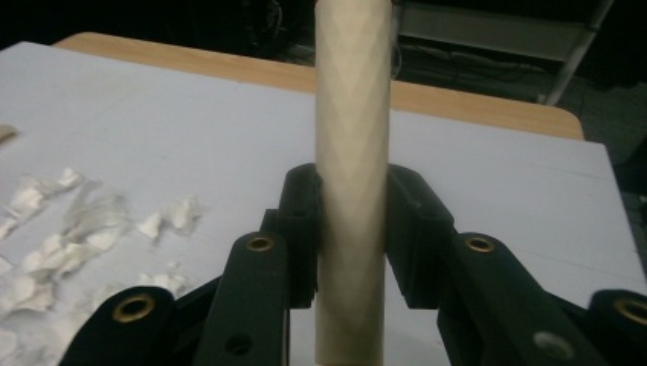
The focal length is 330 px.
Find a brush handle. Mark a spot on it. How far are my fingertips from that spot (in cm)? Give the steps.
Where the fingertips would meet: at (349, 202), depth ≈ 11.2 cm
Brush handle: at (351, 176), depth ≈ 9.0 cm
Forward = object depth - fingertip depth = 9.0 - 11.2 = -2.2 cm
Right of the fingertips ≈ -0.1 cm
Down from the fingertips ≈ -0.8 cm
Distance = √(forward² + right² + down²) = √((-2.2)² + (-0.1)² + (-0.8)²) = 2.3 cm
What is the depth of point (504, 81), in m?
1.632
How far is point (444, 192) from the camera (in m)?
0.284
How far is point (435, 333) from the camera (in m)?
0.205
